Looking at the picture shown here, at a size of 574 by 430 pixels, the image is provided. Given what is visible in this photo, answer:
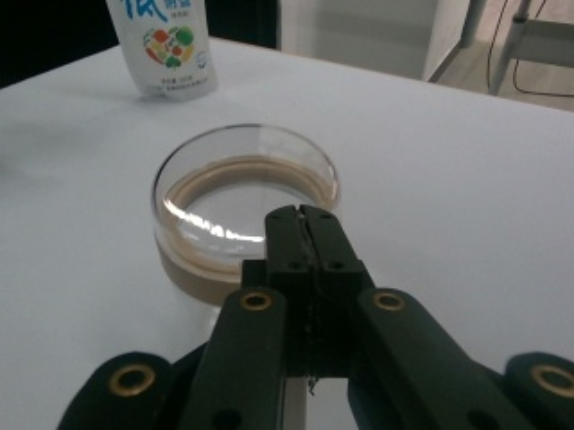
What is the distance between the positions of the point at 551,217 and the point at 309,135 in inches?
8.37

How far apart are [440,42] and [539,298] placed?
1817mm

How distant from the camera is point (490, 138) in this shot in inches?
14.93

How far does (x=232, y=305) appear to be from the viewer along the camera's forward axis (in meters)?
0.07

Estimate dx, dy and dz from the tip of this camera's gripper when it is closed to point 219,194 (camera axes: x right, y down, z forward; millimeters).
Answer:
(-32, -15, 57)

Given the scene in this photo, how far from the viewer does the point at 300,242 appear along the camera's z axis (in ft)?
0.30

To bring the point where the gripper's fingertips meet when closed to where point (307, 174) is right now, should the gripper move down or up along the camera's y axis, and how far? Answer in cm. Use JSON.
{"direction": "up", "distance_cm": 2.4}

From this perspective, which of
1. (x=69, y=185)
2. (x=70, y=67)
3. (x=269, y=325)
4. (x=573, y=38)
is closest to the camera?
(x=269, y=325)

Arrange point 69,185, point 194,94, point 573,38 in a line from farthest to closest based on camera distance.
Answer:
point 573,38 > point 194,94 > point 69,185

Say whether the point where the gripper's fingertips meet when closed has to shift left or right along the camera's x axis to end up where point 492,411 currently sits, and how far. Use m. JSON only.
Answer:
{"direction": "right", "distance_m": 0.023}

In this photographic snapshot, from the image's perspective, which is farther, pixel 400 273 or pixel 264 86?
pixel 264 86

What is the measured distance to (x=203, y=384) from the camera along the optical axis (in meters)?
0.05

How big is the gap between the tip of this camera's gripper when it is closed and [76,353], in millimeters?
177

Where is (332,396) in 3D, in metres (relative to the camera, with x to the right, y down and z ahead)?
(0.023, 0.093, 0.201)

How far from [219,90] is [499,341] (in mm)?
388

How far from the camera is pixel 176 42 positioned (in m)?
0.41

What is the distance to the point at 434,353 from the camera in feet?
0.19

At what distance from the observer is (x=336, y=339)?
0.08 metres

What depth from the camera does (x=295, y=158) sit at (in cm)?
17.7

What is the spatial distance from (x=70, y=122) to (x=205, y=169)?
323mm

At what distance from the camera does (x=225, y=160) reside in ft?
0.58

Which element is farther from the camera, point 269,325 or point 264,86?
point 264,86

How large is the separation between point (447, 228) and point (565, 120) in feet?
0.74

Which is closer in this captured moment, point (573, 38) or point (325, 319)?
point (325, 319)

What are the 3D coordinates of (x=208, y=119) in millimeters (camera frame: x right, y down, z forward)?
(-85, -104, 418)

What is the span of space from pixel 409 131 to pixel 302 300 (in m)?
0.35

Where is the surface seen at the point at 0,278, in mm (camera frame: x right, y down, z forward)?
(-197, 44, 255)
